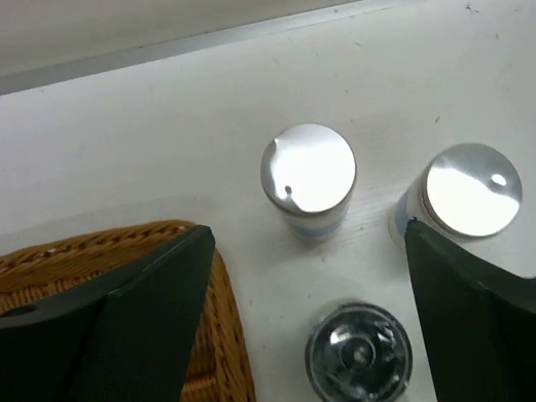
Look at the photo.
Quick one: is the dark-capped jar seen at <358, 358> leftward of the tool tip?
No

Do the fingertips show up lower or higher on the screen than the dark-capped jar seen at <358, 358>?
Higher

